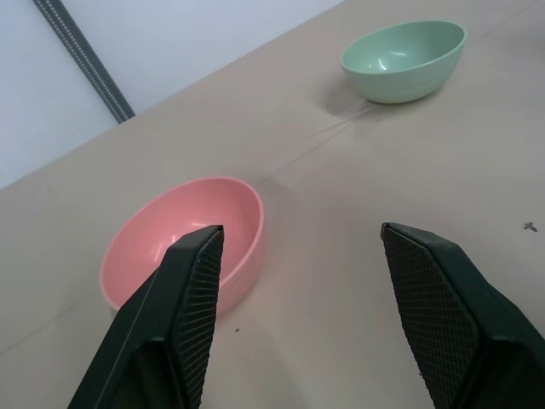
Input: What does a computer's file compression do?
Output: It makes files take up less space.
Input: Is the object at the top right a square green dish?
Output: No, it's round.
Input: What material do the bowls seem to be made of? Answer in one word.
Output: Plastic
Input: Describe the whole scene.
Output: A pink bowl and a pale green bowl sit apart on a light beige surface. Two dark gripper fingers with textured inner faces reach in from the bottom of the view. Beyond the edge of the surface is a pale area with a dark strip.
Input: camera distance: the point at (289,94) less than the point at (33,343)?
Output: No
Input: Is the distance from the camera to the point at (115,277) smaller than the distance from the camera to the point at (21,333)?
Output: Yes
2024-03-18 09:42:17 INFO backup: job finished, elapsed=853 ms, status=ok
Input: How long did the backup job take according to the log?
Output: 853 ms
